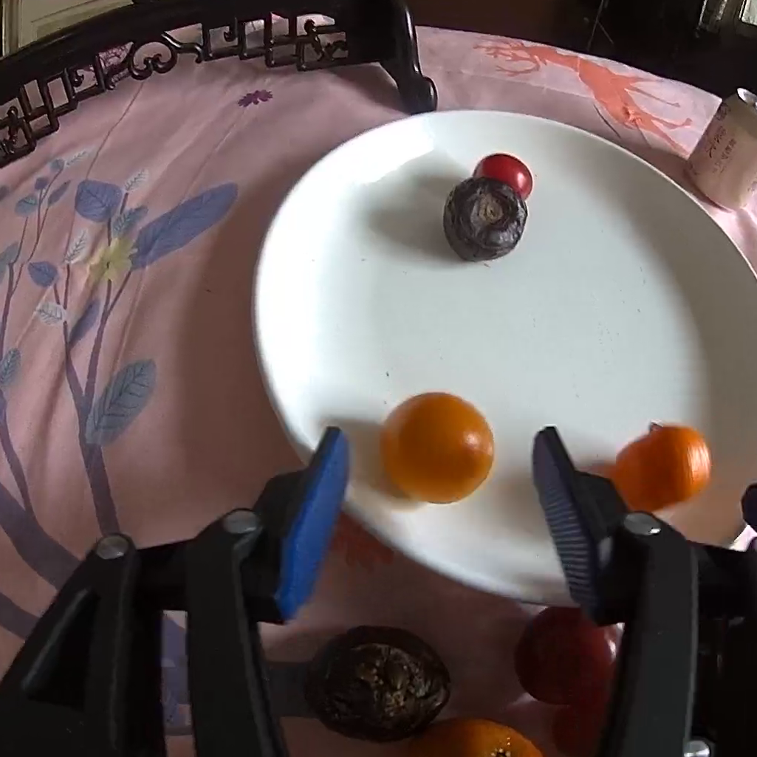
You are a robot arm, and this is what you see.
> Swinging the camera left or right: which one points it more away from the white plate at <625, 313>?
left
> The white plate at <625, 313> would fall on which page of a book spread, left or right, if the image is printed mirrored?
left
